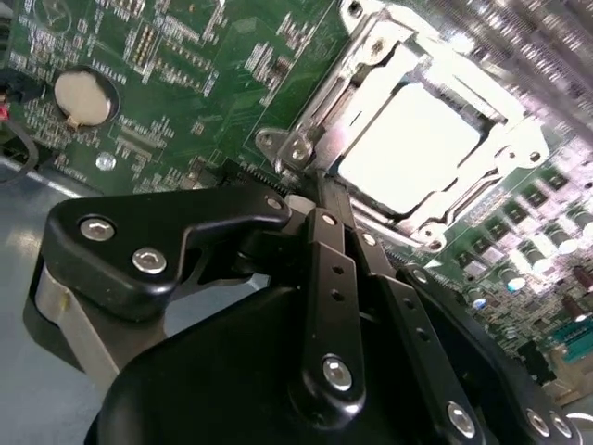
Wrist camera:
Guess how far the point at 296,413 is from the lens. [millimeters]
About 61 mm
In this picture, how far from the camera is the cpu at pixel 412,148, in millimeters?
About 140 mm
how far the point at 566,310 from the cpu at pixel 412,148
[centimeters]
About 14.1 cm
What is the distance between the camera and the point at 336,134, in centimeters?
About 13.9 cm
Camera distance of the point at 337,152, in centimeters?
About 14.3 cm
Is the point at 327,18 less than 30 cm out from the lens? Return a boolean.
True
